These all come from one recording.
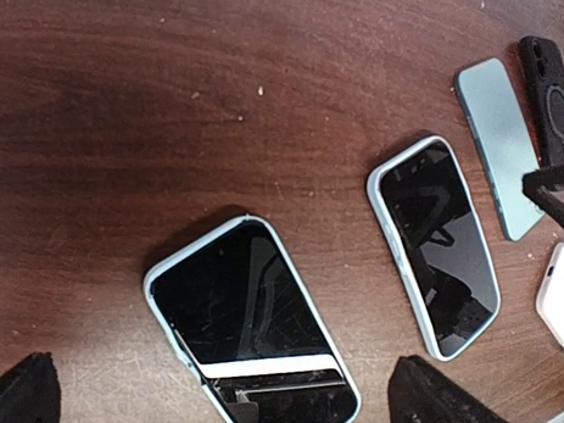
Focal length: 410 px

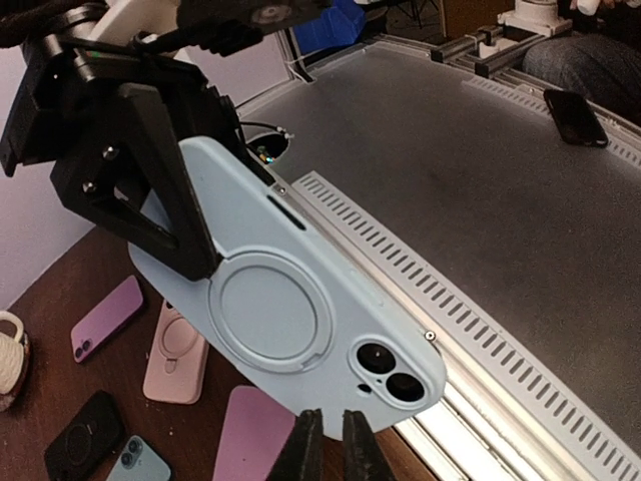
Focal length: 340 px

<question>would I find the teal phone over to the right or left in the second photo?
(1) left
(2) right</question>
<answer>(1) left</answer>
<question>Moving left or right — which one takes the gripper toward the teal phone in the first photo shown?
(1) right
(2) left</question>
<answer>(1) right</answer>
